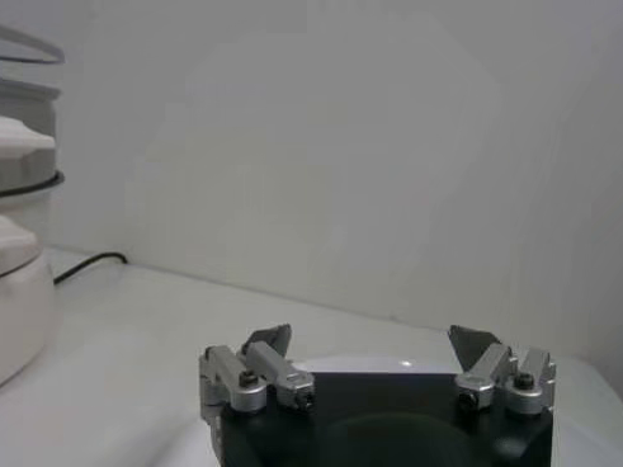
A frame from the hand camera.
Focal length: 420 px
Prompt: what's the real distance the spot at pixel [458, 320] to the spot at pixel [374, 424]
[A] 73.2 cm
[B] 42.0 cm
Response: [B] 42.0 cm

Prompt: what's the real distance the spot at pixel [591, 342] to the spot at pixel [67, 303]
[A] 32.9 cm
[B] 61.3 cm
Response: [B] 61.3 cm

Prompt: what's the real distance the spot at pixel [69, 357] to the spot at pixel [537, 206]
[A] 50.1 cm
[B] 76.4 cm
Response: [A] 50.1 cm

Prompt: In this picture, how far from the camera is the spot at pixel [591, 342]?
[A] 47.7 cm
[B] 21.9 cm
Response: [A] 47.7 cm

